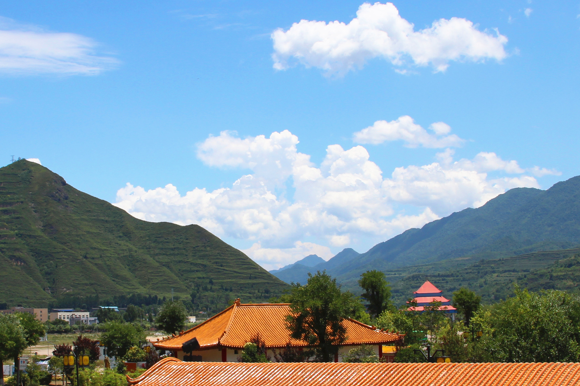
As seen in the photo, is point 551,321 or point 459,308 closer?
point 551,321

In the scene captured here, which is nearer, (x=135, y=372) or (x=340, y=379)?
(x=340, y=379)

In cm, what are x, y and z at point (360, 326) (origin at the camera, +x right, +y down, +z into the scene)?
(415, 803, 4786)

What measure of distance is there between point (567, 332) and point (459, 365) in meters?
19.4

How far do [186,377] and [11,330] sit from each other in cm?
3286

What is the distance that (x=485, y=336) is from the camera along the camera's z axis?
1762 inches

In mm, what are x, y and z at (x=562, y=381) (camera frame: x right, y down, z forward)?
(6174, 4326, 18698)

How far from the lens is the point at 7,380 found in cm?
5846

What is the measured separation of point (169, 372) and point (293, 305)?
2030 centimetres

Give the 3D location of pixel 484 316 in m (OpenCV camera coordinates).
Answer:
(12.75, 8.28, 53.89)

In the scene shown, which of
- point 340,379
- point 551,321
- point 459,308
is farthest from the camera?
point 459,308

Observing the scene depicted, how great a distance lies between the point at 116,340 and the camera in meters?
58.6

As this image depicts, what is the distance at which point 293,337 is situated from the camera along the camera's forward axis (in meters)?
44.1

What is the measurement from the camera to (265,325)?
4751cm

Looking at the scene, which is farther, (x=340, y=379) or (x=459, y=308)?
(x=459, y=308)

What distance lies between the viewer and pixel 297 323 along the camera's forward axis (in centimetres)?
4371

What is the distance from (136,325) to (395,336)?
2438 centimetres

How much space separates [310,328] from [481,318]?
16.4m

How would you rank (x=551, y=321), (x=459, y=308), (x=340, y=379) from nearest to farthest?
1. (x=340, y=379)
2. (x=551, y=321)
3. (x=459, y=308)

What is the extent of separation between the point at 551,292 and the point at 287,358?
15453mm

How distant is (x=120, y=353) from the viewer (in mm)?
58558

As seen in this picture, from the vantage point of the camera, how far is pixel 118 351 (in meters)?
59.0

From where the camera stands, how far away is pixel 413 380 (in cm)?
2079
